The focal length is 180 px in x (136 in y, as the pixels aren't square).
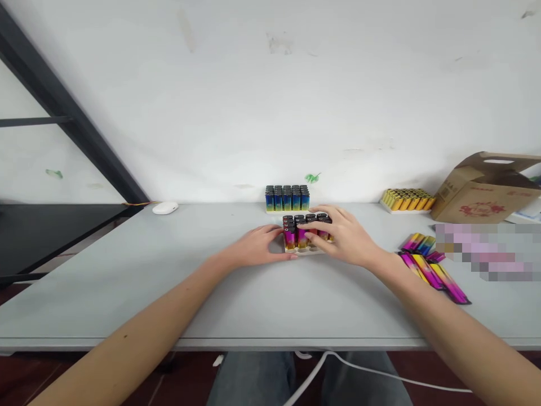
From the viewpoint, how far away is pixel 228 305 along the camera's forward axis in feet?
0.914

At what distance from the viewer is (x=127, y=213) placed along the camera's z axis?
1.832 feet

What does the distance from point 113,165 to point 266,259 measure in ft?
1.612

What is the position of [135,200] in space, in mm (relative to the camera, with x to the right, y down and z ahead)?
(-392, -11, 596)

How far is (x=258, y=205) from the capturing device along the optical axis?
0.540 m

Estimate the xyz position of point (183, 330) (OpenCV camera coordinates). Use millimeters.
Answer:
(-106, 209, 240)

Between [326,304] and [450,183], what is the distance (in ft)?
1.505

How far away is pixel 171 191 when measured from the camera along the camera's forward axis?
1.921ft

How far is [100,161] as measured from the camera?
1.621 ft

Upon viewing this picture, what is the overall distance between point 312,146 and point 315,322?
1.504 feet

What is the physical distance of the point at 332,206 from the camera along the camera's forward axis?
295mm

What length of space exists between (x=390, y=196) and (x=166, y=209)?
61.9 centimetres

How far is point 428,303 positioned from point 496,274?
0.867 feet

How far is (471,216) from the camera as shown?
36.8cm

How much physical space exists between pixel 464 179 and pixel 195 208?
0.681 meters

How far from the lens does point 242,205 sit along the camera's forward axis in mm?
553

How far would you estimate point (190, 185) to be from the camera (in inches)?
22.34

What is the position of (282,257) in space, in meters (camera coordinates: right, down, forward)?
(0.024, 0.135, 0.331)
